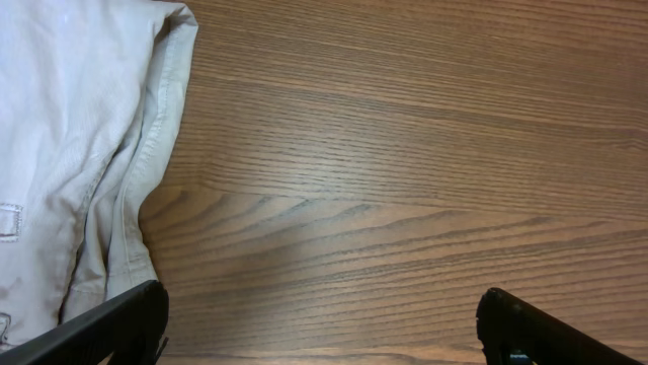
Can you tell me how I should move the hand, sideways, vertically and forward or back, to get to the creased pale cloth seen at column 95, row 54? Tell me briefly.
Estimate: 13.5cm left, 5.6cm up and 13.6cm forward.
